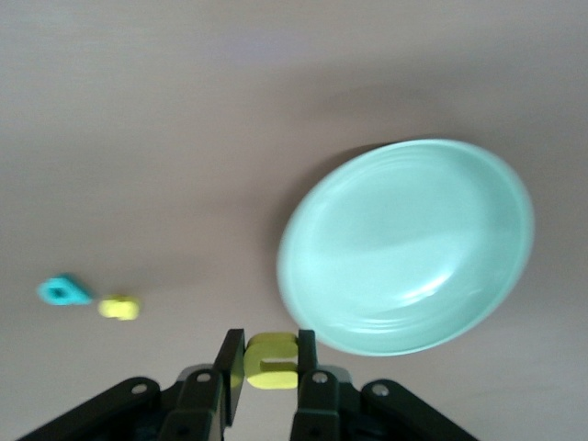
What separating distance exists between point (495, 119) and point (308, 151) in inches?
5.57

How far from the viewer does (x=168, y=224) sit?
0.277m

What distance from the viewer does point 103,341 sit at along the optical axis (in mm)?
321

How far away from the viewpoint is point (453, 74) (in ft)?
0.805

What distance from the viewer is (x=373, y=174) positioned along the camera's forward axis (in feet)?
0.881

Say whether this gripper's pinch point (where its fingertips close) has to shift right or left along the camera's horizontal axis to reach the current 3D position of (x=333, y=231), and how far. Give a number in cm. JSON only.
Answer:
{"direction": "right", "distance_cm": 4.1}

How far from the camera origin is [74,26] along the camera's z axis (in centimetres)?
21.4

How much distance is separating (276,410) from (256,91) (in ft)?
1.065

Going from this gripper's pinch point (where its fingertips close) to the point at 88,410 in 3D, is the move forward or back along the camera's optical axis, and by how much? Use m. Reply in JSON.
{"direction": "back", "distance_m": 0.064}

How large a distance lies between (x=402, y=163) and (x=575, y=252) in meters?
0.198

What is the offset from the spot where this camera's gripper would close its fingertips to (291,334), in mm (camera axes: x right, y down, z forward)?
(9, -12, -13)

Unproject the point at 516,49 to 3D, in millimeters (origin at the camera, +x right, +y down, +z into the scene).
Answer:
(151, -119, 241)

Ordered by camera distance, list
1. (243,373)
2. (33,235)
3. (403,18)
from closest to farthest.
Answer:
(243,373) → (403,18) → (33,235)

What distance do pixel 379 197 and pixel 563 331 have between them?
0.871 ft

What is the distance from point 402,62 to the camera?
9.41 inches

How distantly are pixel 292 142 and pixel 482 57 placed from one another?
0.143 meters

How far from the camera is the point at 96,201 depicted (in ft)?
0.864

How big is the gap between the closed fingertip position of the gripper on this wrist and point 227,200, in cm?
13.9

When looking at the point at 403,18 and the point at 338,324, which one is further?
the point at 338,324

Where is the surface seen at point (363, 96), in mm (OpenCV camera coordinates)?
(47, -88, 247)

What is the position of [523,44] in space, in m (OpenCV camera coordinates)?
(0.155, -0.121, 0.240)

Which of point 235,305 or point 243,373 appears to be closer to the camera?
point 243,373

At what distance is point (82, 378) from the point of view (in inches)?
13.32

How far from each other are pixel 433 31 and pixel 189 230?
0.224 metres

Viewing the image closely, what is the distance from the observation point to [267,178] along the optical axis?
0.267 meters

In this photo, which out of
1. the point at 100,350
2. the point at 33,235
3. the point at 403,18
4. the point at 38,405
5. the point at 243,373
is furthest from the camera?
the point at 38,405

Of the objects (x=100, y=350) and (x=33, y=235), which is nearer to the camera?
(x=33, y=235)
